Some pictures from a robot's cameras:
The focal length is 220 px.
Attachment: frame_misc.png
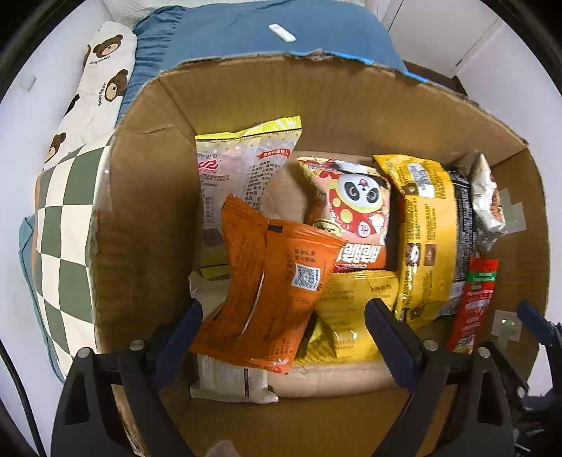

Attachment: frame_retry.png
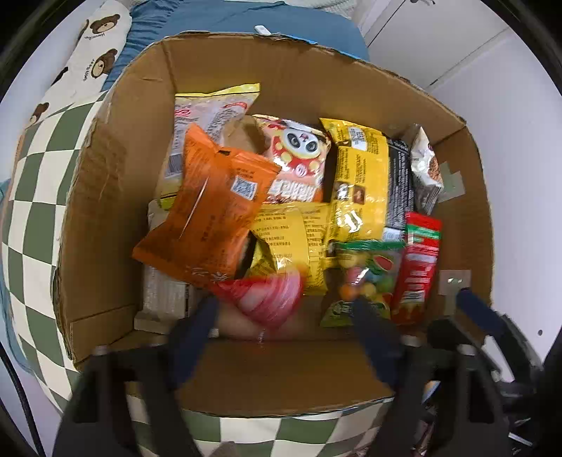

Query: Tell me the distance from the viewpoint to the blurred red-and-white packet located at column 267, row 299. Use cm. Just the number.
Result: 15.3
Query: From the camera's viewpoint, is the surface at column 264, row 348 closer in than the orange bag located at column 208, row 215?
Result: No.
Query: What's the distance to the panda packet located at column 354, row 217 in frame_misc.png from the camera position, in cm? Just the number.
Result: 14.6
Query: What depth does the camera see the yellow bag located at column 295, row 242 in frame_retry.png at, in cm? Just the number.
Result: 15.8
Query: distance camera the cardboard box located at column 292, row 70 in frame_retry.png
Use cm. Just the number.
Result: 14.8
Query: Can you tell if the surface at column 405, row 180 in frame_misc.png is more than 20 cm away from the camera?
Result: No.
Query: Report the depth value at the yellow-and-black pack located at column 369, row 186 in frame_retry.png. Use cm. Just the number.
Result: 18.3
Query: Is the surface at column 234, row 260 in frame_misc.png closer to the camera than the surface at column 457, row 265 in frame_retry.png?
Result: Yes.
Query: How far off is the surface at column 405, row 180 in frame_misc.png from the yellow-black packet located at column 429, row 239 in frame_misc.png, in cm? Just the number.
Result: 4.9
